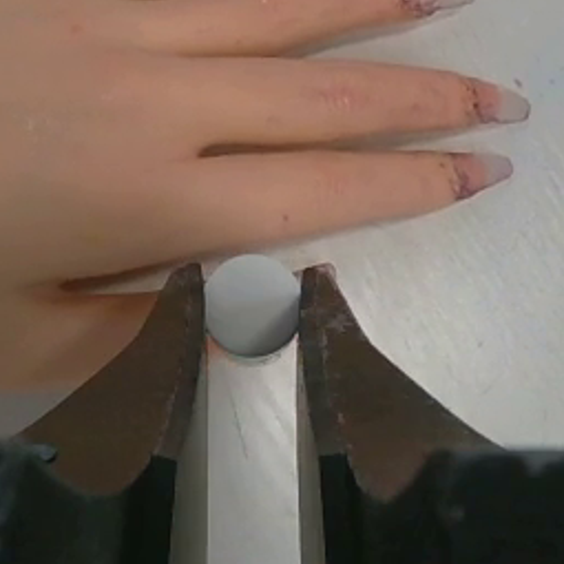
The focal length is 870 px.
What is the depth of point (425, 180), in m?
0.188
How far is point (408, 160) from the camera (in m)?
0.187
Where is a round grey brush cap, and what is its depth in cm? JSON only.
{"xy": [251, 293], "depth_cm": 12.9}
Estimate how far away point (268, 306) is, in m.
0.128
